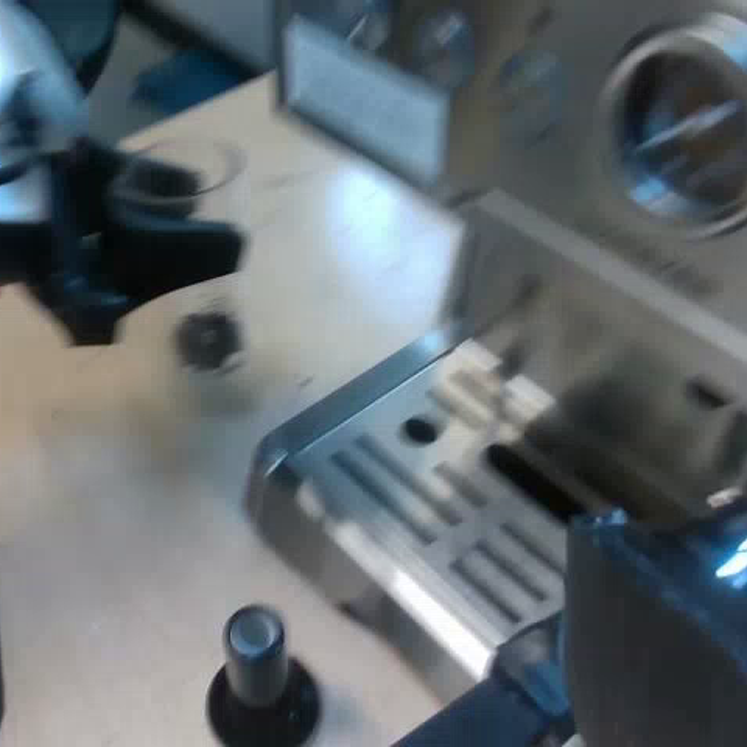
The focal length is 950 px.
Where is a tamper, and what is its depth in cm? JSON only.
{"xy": [259, 685], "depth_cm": 38.3}
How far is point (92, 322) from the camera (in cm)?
37.1
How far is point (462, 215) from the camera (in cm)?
27.9
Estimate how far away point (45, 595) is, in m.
0.472
